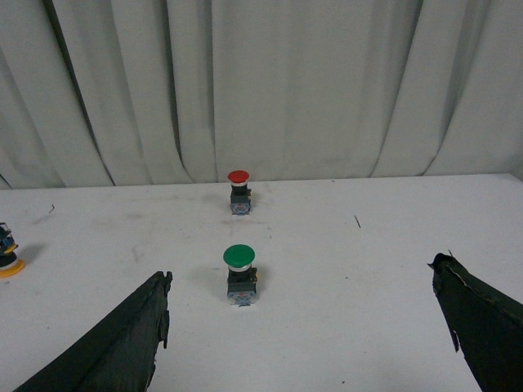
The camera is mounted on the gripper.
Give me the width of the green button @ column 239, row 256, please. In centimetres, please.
I'd say 3.8 centimetres.
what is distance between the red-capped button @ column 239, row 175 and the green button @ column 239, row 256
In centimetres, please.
They're about 21.8 centimetres apart.
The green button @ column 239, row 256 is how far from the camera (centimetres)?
That's 39.4 centimetres.
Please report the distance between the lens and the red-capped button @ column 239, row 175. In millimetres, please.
580 millimetres.
